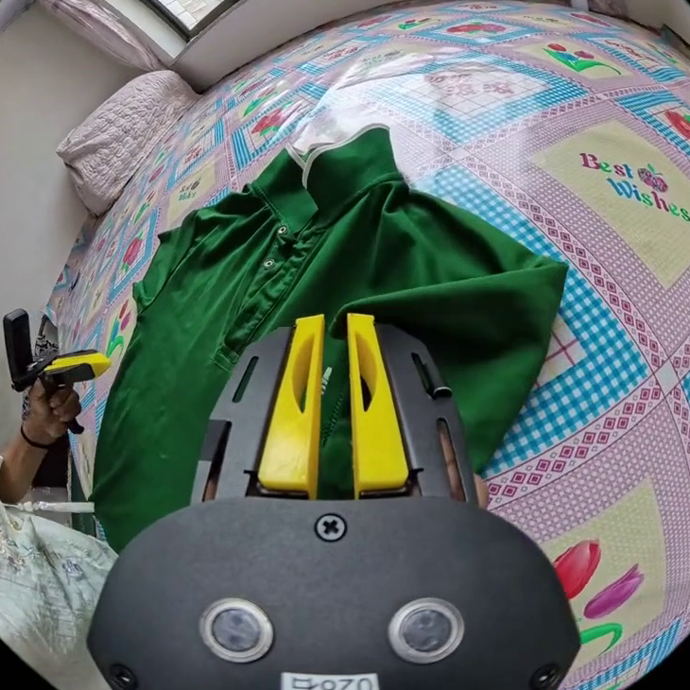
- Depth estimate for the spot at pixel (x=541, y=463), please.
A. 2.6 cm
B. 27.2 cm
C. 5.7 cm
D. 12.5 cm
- D
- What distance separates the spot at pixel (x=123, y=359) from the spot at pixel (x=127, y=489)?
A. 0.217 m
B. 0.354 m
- A
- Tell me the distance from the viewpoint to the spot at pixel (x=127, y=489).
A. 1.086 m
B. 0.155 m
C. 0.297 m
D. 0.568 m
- C
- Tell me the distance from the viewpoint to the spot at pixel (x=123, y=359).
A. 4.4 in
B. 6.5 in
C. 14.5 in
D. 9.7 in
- C
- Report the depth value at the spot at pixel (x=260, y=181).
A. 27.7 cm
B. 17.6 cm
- A
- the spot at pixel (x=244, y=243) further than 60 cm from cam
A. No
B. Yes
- A
